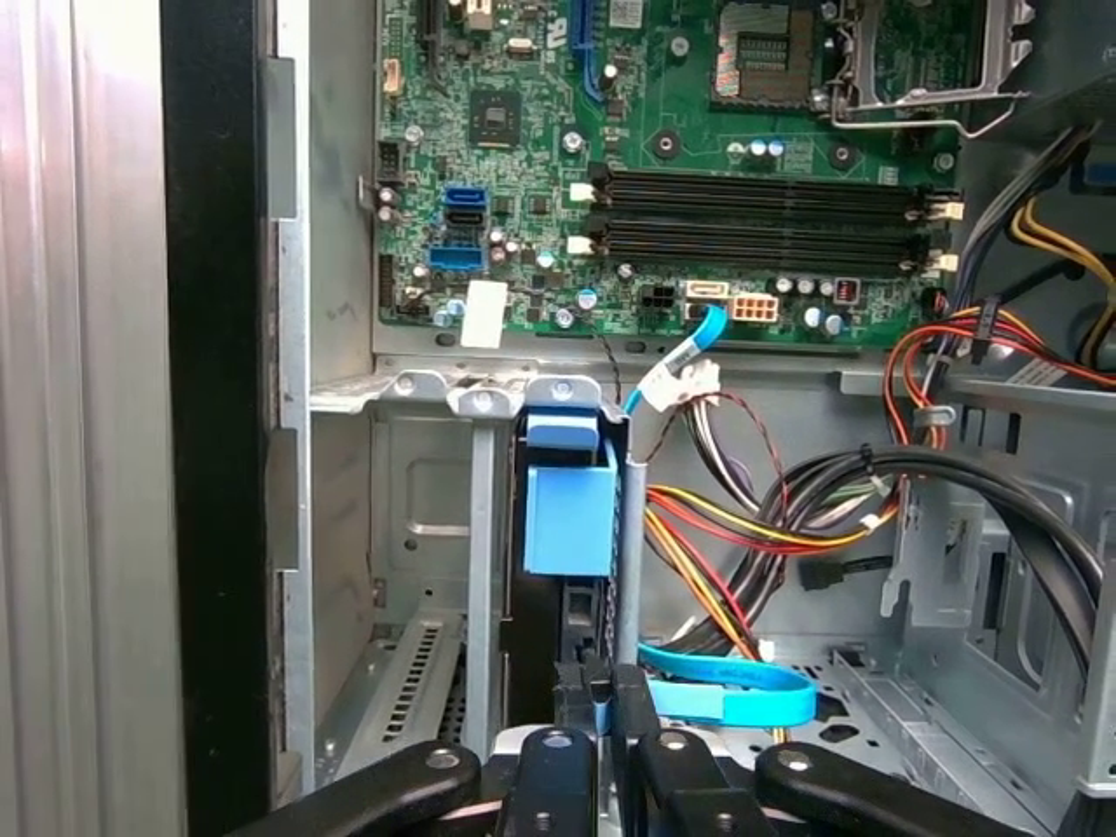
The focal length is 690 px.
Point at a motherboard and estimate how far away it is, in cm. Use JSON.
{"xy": [640, 164], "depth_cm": 28.9}
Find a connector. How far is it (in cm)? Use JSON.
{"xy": [750, 306], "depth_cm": 29.0}
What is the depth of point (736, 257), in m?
0.290
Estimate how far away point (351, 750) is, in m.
0.212
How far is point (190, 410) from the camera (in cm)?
14.2
